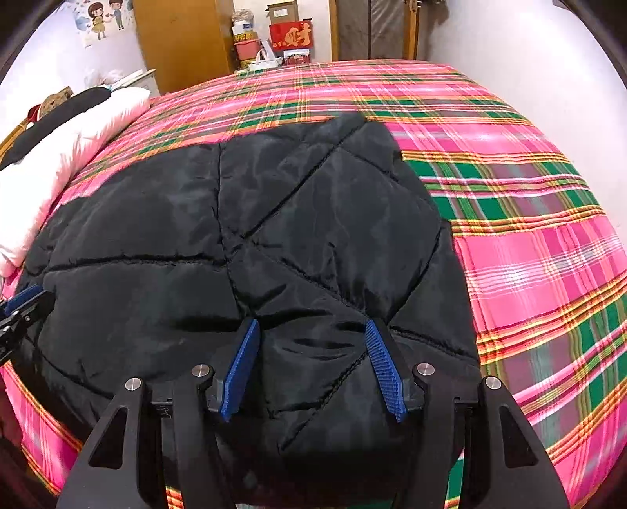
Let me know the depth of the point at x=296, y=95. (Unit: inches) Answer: Approx. 19.5 inches
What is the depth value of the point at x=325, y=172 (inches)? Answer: Approx. 5.7 inches
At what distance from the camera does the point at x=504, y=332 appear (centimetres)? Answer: Approx. 15.7 centimetres
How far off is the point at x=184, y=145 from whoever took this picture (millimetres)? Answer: Approx. 402 millimetres
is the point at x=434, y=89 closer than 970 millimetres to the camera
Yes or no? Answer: Yes
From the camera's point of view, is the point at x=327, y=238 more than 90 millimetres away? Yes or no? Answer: Yes
